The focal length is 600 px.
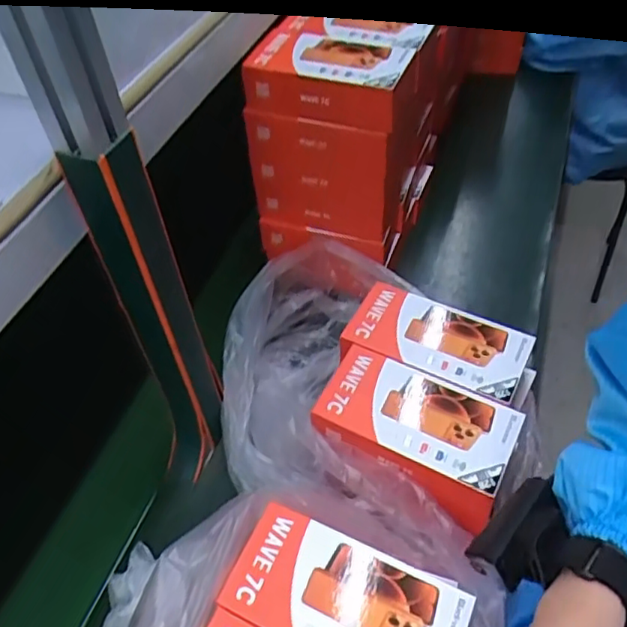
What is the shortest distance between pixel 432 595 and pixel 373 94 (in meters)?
0.51

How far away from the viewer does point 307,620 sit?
0.46 meters

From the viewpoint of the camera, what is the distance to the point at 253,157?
0.81 meters

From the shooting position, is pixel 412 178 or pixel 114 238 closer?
pixel 114 238

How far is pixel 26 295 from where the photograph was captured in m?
0.45

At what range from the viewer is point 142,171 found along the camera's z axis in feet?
1.53

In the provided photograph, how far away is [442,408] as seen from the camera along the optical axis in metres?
0.57

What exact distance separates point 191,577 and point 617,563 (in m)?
0.30

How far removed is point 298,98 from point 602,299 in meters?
1.39

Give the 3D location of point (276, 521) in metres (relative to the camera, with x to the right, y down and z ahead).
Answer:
(-0.031, 0.176, 0.503)

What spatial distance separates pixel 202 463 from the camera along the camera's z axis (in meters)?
0.72

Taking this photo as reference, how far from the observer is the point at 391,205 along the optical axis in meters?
0.93

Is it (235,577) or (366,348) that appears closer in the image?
(235,577)

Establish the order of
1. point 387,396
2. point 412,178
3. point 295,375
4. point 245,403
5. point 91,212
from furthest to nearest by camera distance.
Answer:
point 412,178 → point 295,375 → point 245,403 → point 387,396 → point 91,212

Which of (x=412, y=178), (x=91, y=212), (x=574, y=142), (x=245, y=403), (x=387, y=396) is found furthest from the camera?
(x=574, y=142)

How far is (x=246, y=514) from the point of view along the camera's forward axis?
0.50 meters

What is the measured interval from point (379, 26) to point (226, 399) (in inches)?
23.71

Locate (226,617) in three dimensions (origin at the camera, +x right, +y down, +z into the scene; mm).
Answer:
(-67, 233, 457)

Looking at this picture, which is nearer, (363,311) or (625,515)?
(625,515)

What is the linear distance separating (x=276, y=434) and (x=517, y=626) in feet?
0.90

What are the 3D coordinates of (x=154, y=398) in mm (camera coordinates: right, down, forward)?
(-178, 95, 666)

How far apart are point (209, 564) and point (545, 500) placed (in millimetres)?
260

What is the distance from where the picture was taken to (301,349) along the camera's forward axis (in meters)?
0.83
